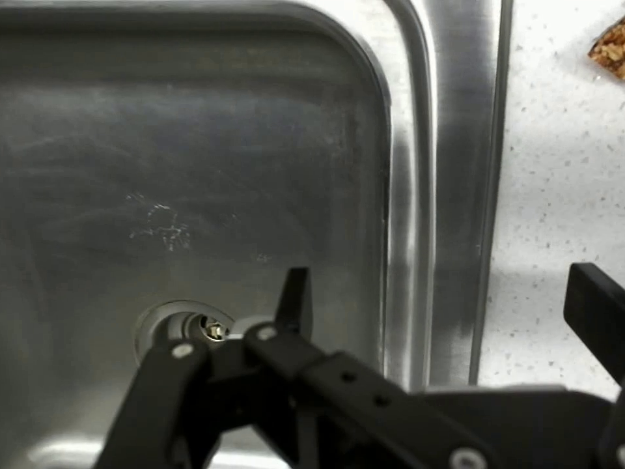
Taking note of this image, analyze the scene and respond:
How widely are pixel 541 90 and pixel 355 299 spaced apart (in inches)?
9.42

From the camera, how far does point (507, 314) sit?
23.8cm

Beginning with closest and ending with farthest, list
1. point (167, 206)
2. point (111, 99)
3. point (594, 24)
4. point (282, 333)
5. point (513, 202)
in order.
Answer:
point (282, 333) → point (594, 24) → point (513, 202) → point (111, 99) → point (167, 206)

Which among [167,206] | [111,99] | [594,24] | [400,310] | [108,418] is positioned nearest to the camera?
[594,24]

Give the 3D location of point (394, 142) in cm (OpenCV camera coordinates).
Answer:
(3.8, -4.3, 22.0)

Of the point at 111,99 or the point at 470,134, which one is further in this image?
the point at 111,99

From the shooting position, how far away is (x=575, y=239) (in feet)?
0.713

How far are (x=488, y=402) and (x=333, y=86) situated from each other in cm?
27.7

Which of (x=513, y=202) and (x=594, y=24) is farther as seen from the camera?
(x=513, y=202)

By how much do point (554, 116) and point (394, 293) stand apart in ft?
0.373

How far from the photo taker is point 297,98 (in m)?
0.341

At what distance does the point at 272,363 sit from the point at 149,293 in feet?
1.168

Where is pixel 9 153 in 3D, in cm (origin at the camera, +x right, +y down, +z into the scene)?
(-24.1, -6.5, 39.9)

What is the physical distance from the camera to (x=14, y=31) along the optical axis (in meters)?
0.348

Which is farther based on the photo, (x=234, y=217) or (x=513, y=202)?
(x=234, y=217)

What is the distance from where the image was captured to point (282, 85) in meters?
0.339

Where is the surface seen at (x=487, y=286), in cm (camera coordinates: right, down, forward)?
(8.8, 2.6, 23.4)

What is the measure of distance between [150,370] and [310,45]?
26.9 cm

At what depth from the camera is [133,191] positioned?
1.297 ft

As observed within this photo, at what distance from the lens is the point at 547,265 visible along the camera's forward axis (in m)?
0.225

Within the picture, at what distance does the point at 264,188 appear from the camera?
37.3 cm

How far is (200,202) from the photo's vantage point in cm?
38.8

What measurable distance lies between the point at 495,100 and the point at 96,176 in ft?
1.046
